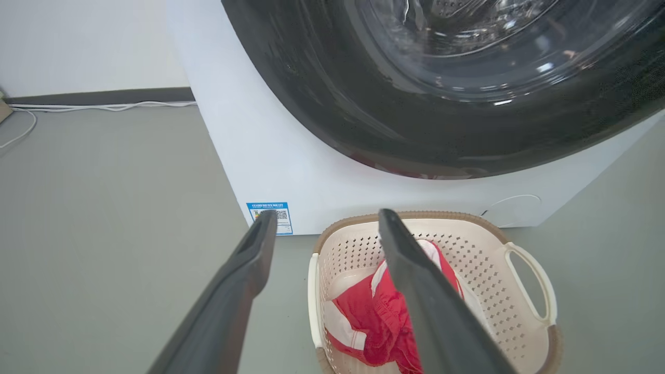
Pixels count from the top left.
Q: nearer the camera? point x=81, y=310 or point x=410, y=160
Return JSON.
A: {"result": "point x=410, y=160"}
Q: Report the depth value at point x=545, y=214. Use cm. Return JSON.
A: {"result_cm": 50.7}
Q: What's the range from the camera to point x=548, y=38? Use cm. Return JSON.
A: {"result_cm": 26.1}
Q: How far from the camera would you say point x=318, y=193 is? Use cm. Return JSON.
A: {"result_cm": 42.6}
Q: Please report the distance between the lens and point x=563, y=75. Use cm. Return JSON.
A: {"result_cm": 26.4}
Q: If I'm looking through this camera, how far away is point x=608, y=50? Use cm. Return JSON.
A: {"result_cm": 24.1}
